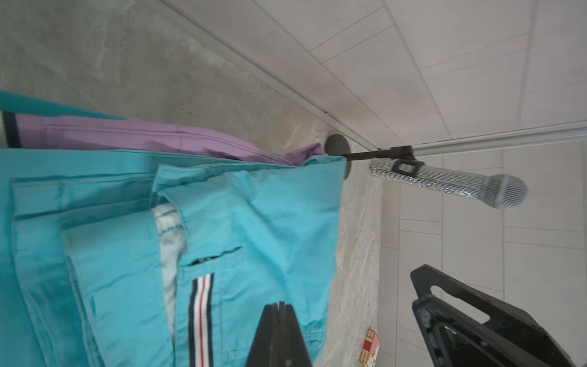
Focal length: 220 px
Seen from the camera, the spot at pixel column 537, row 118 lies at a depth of 0.493 meters.
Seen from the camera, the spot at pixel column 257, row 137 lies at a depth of 0.360 meters.
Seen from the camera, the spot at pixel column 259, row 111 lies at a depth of 0.363 meters.
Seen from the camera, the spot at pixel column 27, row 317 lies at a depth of 0.102 meters.
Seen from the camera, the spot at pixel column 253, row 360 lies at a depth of 0.061 meters.
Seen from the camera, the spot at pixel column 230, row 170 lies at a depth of 0.174 meters.
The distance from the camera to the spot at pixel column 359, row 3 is 0.270 meters.
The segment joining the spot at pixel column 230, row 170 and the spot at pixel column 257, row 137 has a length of 0.196 meters.
